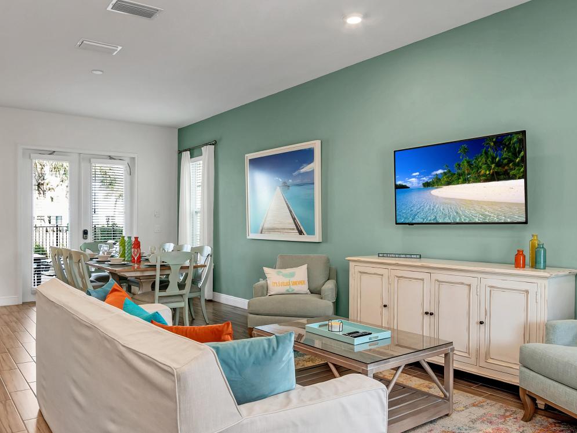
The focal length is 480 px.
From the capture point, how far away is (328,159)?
5.36m

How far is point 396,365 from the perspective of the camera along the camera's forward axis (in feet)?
8.72

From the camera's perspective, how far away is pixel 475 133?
160 inches

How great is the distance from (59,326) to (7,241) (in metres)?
5.03

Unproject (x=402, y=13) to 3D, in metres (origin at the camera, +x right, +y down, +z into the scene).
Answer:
(0.87, -1.57, 3.82)

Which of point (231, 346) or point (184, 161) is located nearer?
point (231, 346)

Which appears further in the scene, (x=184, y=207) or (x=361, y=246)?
(x=184, y=207)

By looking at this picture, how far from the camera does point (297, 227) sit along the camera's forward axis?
5.71 meters

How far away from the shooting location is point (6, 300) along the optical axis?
654 cm

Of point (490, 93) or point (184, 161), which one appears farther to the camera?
point (184, 161)

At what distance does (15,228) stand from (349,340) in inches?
222

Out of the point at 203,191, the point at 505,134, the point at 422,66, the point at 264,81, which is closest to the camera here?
the point at 505,134

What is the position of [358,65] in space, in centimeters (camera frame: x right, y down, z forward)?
(71, -154, 504)

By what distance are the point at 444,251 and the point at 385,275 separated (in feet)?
1.84

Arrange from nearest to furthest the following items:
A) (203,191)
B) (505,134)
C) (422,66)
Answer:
(505,134)
(422,66)
(203,191)

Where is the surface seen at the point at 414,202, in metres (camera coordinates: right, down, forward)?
(1.12, -0.12, 4.42)

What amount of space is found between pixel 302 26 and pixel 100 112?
4.11 metres

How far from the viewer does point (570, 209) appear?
3.50 meters

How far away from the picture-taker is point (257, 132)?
6.39 m

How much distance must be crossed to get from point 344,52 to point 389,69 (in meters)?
0.47

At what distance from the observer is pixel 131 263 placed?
5.24 meters

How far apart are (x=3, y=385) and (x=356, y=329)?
8.58ft

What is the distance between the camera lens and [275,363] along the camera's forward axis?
5.61 ft
